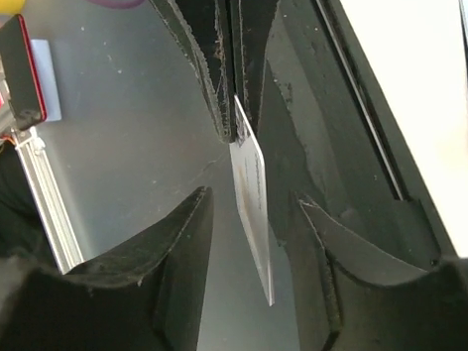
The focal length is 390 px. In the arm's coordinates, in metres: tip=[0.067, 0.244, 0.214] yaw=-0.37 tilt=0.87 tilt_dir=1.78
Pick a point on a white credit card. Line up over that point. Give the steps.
White credit card: pixel (249, 165)
Going straight down, the gripper lands at: (392, 132)
Offset right in the image ~ 0.009 m (measured in the arm's xy plane; from this camera angle, the point appears left of the landing spot)
Offset up in the image ~ 0.015 m (measured in the arm's xy plane; from this camera angle, the point appears below the landing spot)
Image right, in the arm's axes = (cos(yaw), sin(yaw)) = (cos(-0.37), sin(-0.37)) = (0.932, -0.362)
Image up, in the arm's axes = (-sin(yaw), cos(yaw)) = (0.362, 0.932)
Move = offset right * image right + offset up * image up = 0.009 * (0.932, -0.362) + 0.015 * (0.362, 0.932) = (0.014, 0.011) m
New position = tip + move = (0.067, 0.244) + (0.014, 0.011) = (0.081, 0.255) m
Distance to move = sqrt(0.014**2 + 0.011**2) = 0.018 m
Lined up already (within 0.02 m)? 0.018 < 0.02, so yes
